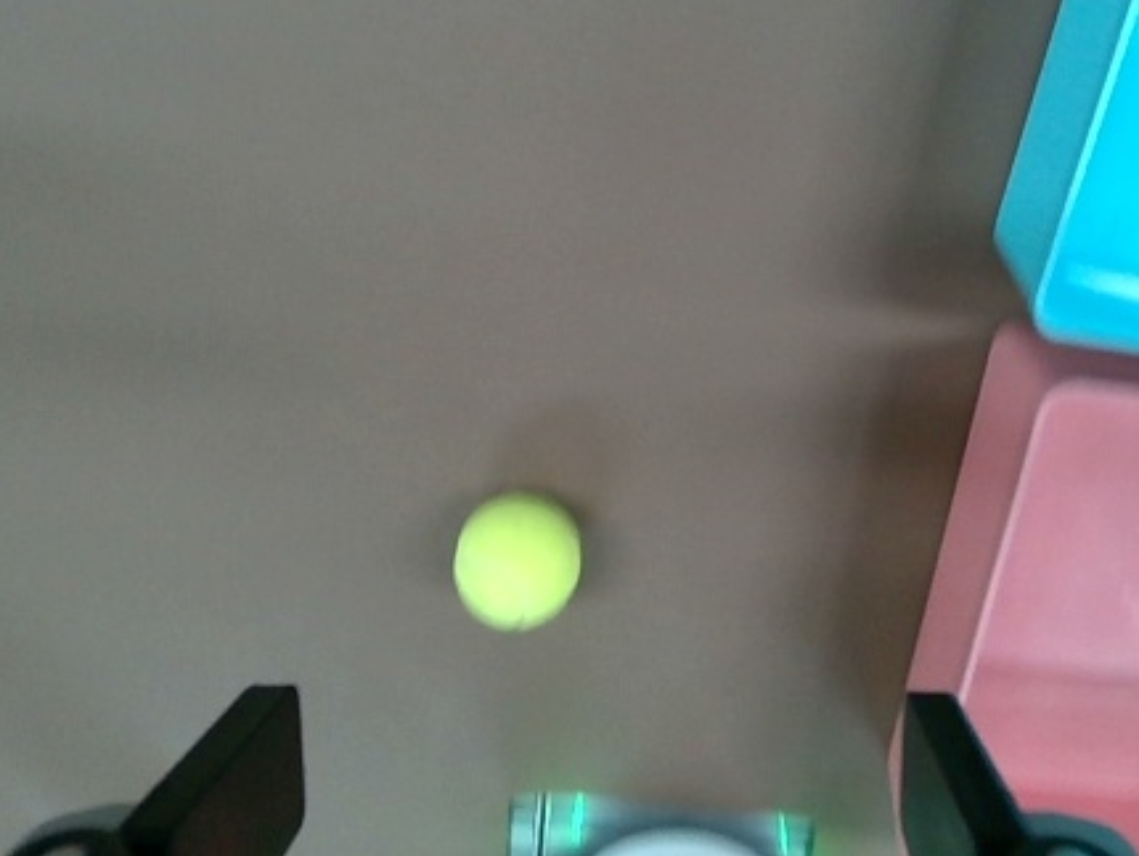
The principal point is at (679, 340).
Estimate the offset from the camera to the yellow-green tennis ball in millimetres, expressed along x right, y down, z forward. (-84, 109, 533)
